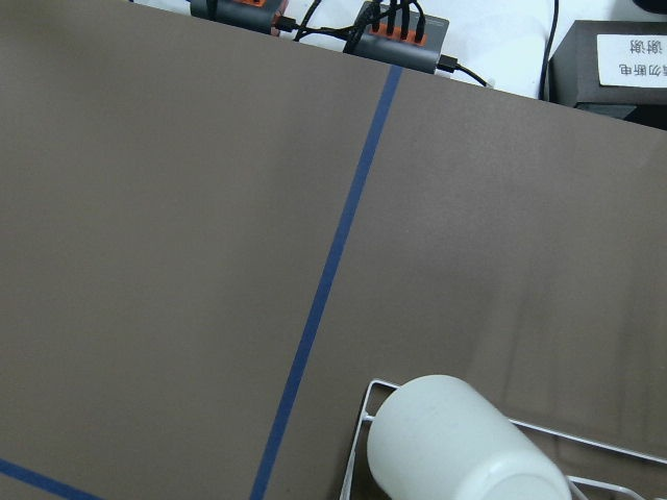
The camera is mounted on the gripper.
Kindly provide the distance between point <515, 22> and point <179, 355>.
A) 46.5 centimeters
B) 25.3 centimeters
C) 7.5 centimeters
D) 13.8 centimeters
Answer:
A
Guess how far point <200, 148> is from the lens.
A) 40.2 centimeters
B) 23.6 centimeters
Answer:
A
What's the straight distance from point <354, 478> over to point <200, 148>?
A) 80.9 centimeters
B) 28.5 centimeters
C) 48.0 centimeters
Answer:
B
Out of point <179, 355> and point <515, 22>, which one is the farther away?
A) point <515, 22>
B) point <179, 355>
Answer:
A
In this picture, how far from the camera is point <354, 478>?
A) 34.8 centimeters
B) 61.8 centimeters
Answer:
A
